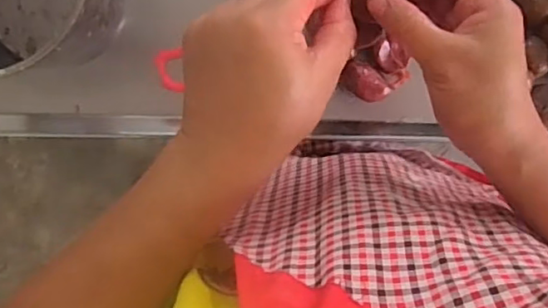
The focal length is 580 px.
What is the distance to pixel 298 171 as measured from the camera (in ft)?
1.368

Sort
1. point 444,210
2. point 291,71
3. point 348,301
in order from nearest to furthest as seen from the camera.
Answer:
1. point 348,301
2. point 291,71
3. point 444,210

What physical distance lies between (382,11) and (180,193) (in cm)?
14.2

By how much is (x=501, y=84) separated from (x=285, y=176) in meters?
0.175

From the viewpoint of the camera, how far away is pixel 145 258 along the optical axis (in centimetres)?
29.7

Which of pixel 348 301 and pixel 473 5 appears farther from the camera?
pixel 473 5

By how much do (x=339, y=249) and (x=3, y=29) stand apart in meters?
0.341

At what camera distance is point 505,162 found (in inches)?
11.75

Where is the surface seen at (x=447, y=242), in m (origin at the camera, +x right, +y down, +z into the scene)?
(0.088, 0.044, 0.288)

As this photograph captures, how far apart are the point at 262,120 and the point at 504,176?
0.134 metres

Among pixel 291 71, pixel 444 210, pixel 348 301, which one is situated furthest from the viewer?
pixel 444 210

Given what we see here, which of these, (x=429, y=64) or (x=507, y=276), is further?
(x=429, y=64)

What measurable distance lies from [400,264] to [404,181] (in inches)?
4.35

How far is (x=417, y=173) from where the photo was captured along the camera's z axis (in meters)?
0.408

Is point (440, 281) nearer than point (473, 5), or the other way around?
point (440, 281)

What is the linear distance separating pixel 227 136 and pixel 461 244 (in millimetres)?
129

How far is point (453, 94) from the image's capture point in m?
0.292

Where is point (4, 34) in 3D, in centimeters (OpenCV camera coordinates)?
(-21.2, -9.6, 46.9)

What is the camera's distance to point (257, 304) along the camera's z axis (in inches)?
9.95

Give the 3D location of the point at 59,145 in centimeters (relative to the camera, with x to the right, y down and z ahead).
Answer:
(-44.0, -2.0, 123.1)

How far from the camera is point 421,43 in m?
0.290

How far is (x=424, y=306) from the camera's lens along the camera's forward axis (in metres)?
0.250

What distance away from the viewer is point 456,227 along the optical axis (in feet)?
1.003
